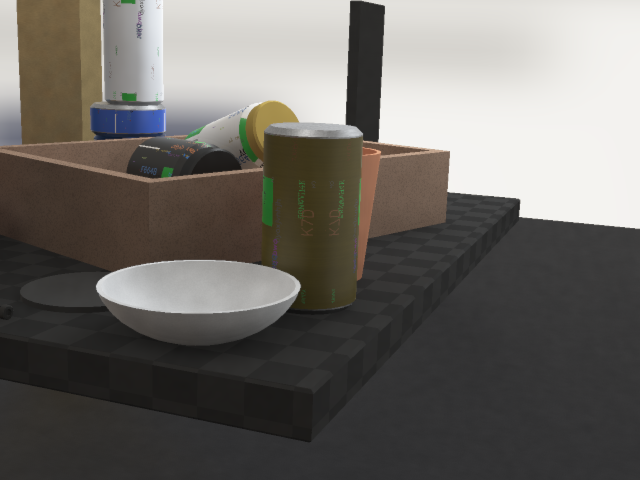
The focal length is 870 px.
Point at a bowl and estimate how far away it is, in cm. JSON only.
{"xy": [198, 295], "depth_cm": 57.3}
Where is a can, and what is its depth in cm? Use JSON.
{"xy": [127, 120], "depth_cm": 95.8}
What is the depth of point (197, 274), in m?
0.58
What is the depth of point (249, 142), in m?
0.83
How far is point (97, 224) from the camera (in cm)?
67.1
